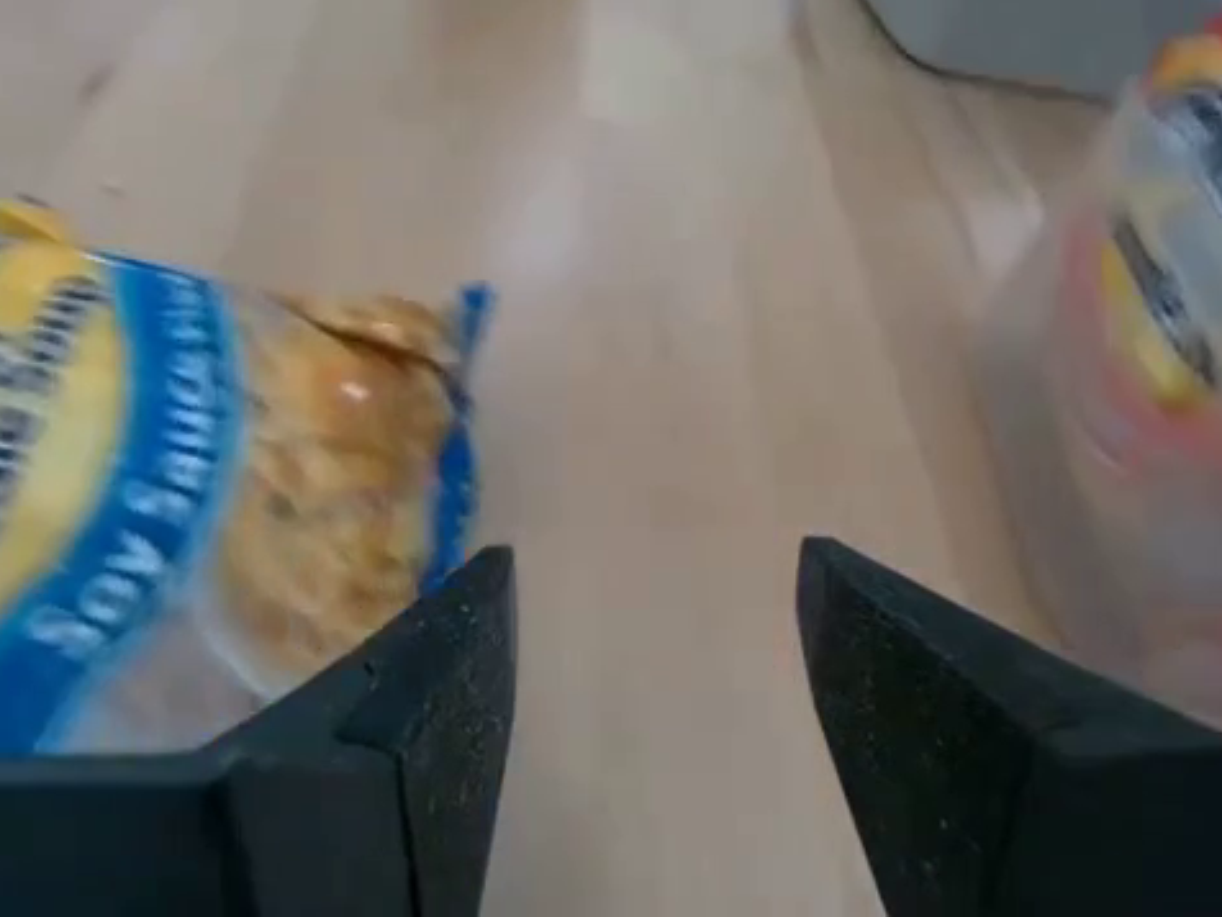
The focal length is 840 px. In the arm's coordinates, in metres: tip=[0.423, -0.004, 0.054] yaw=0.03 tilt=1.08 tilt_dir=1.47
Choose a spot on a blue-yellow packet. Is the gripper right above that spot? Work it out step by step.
Blue-yellow packet: pixel (52, 558)
Going straight down, the gripper lands at: (541, 763)
Offset right in the picture ≈ -0.082 m
Offset up in the picture ≈ 0.010 m
Picture right, in the arm's axes = (cos(yaw), sin(yaw)) = (cos(0.03), sin(0.03)) = (1.000, 0.030)
Picture up, in the arm's axes = (-sin(yaw), cos(yaw)) = (-0.030, 1.000)
Move = offset right · picture right + offset up · picture up = -0.082 · (1.000, 0.030) + 0.010 · (-0.030, 1.000) = (-0.082, 0.008) m
Goal = tip + move = (0.423, -0.004) + (-0.082, 0.008) = (0.341, 0.004) m
Distance to move = √((-0.082)² + 0.008²) = 0.082 m
Lined up (within 0.02 m)? 0.082 ≥ 0.02, so no
